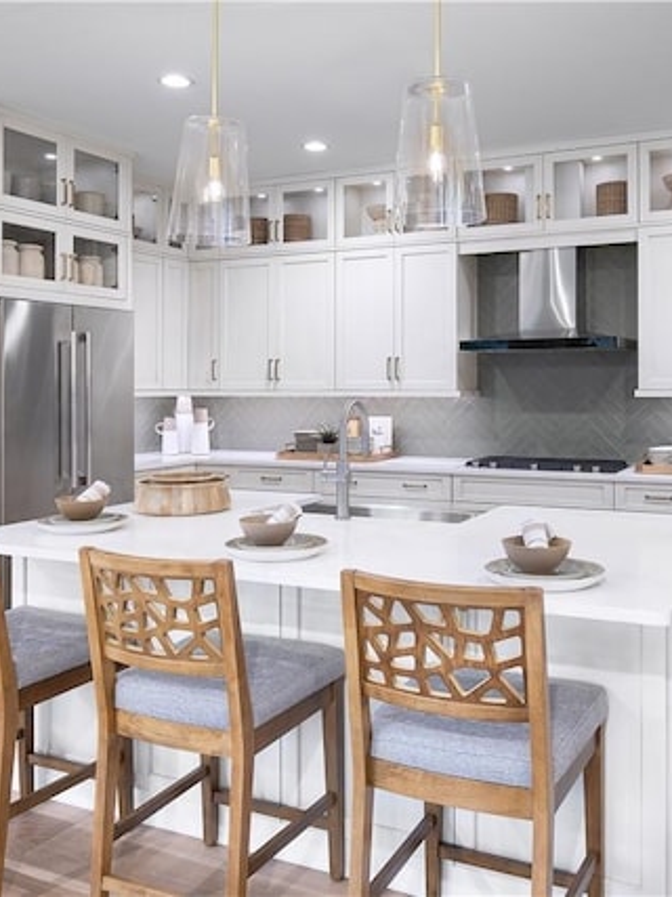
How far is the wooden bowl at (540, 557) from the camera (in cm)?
194.6
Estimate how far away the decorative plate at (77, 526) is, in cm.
264.9
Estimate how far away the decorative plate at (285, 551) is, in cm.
224.2
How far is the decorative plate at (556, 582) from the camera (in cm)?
193.1
